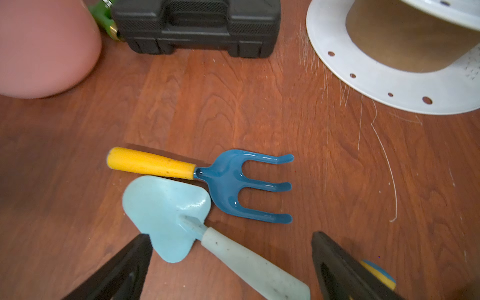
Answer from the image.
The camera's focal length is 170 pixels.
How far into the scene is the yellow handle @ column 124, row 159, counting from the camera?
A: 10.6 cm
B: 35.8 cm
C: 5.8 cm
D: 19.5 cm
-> D
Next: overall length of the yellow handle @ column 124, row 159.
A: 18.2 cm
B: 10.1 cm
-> B
